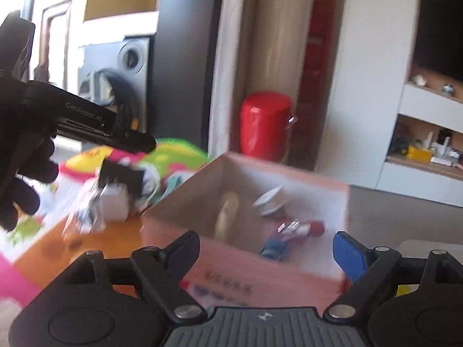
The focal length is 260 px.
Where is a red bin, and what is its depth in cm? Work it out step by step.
Pixel: (266, 117)
Endpoints: (240, 120), (288, 129)
Size in pixels = √((288 − 240)² + (129 − 120)²) = 49 px
True size ≈ 23.4 cm
Depth = focal length × true size ÷ size in pixels = 260 × 23.4 ÷ 49 = 124.2 cm
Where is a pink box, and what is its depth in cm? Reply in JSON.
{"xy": [233, 270], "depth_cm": 21.5}
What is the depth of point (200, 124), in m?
1.277
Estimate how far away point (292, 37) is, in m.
1.321
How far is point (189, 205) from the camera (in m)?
0.322
